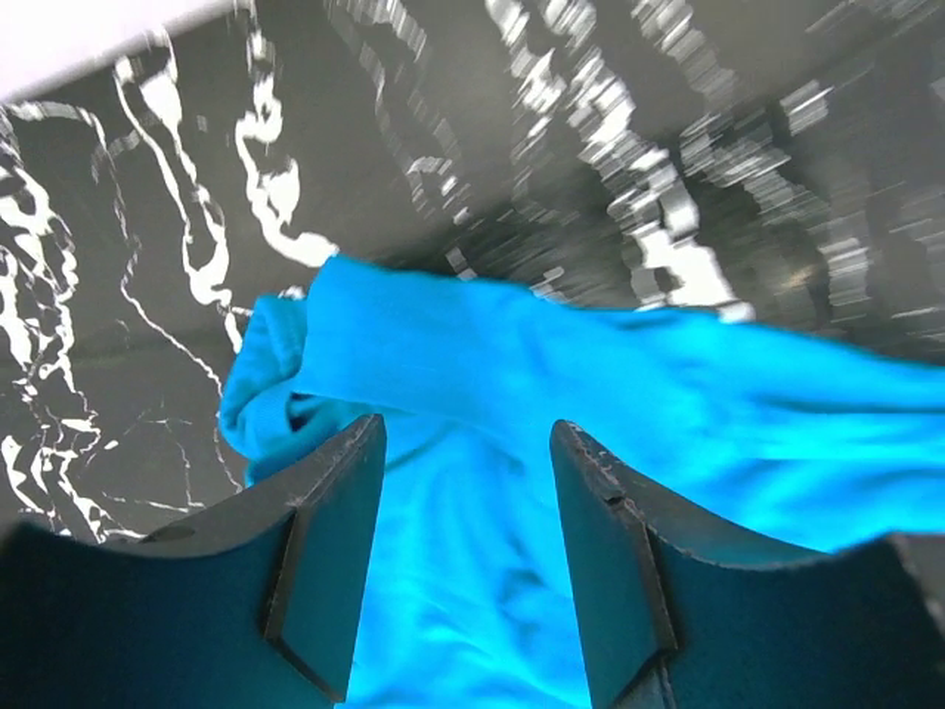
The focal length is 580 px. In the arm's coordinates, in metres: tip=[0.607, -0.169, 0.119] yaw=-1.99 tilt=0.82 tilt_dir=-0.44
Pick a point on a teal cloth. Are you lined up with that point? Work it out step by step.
Teal cloth: pixel (805, 439)
Spot straight below the gripper: (465, 403)
Offset right in the picture ≈ 0.133 m
Offset up in the picture ≈ -0.014 m
Picture right, in the arm's axes = (cos(yaw), sin(yaw)) = (cos(-1.99), sin(-1.99)) = (-0.407, -0.913)
Picture up, in the arm's axes = (-sin(yaw), cos(yaw)) = (0.913, -0.407)
Move = offset right × picture right + offset up × picture up = 0.133 × (-0.407, -0.913) + (-0.014) × (0.913, -0.407) = (-0.067, -0.116) m
Target = tip + move = (0.607, -0.169) + (-0.067, -0.116) = (0.540, -0.285) m
Distance to move = √((-0.067)² + (-0.116)²) = 0.134 m
Lined up (within 0.02 m)? 0.134 ≥ 0.02, so no
